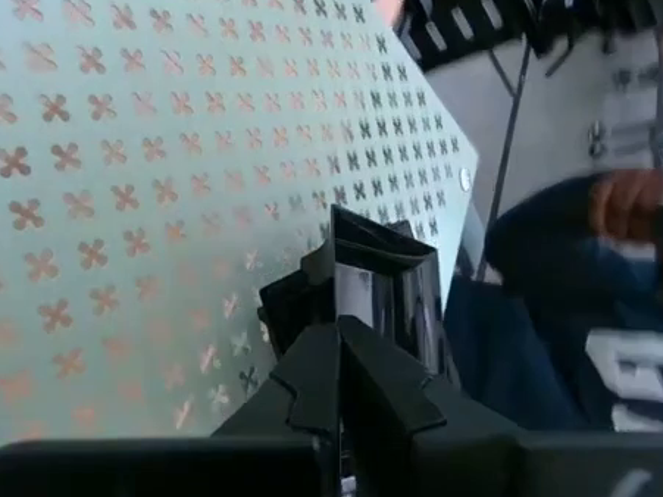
Q1. Taking 21 cm as the threshold, is the spot at [105, 400] beyond it from the camera? True or false?
A1. False

Q2. How far is the dark blue garment seen at [562, 333] from me, looking through this camera (cm)?
A2. 57.2

Q3. For this image, determine the depth of the spot at [8, 287]. Report lengths in cm.
A3. 9.4

Q4. Tell me: the spot at [474, 415] or the spot at [415, 121], which is nearer the camera?
A4. spot at [474, 415]

Q5. I want to know how far the spot at [209, 335] is from the camera. Report lengths in cm.
A5. 13.0

Q6. What is the distance between the camera and the spot at [137, 222] (cm)?
A6. 11.7

Q7. The spot at [641, 374] is how far from the camera (cm)?
A7. 54.5

